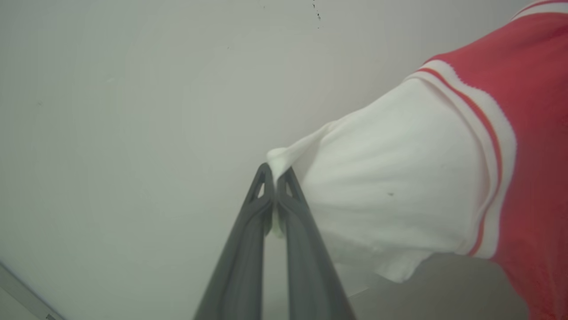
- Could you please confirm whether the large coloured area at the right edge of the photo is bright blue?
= The large coloured area at the right edge is actually red, not bright blue.
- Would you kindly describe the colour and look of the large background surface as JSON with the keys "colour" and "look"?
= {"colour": "pale grey-white", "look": "mostly plain with a few small marks"}
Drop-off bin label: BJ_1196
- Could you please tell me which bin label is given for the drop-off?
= The drop-off bin label is BJ_1196.
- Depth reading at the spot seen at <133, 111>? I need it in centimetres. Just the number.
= 39.5
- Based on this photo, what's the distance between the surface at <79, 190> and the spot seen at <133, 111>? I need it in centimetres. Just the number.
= 19.5
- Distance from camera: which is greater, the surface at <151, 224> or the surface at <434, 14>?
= surface at <151, 224>
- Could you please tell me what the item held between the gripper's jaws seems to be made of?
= It seems to be made of soft, thin fabric.
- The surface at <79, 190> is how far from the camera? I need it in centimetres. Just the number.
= 41.0
